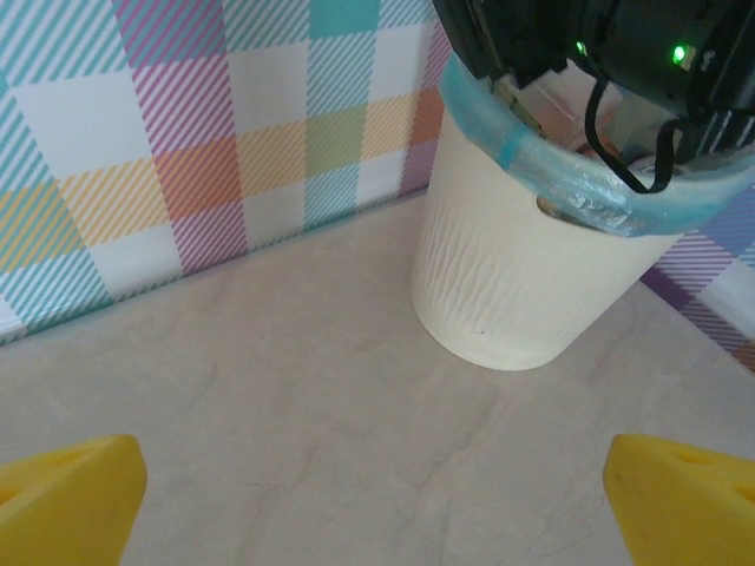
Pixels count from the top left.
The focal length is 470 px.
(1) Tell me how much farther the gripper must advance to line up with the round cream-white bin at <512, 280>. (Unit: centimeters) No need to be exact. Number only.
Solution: 31
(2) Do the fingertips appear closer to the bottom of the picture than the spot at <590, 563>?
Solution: No
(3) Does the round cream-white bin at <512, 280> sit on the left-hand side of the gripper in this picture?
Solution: No
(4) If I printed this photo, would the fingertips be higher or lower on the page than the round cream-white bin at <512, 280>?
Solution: Lower
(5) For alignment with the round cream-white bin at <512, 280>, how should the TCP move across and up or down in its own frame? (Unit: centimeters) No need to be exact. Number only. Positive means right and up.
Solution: [13, -11]
